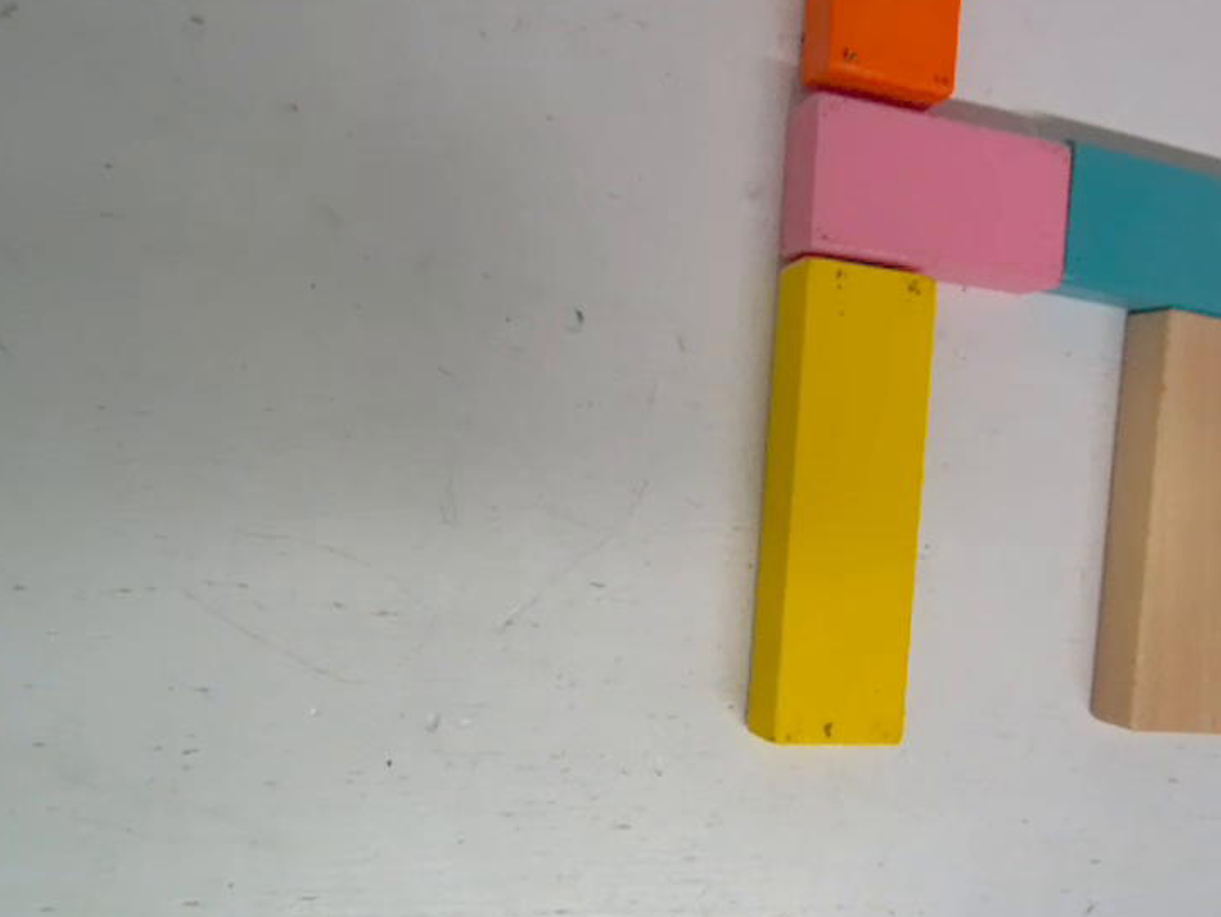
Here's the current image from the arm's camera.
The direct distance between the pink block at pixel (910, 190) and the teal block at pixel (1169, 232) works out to 64 mm.
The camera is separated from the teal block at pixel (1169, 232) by 247 mm.
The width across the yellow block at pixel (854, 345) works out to 31 mm.
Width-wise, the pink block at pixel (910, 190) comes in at 29 mm.
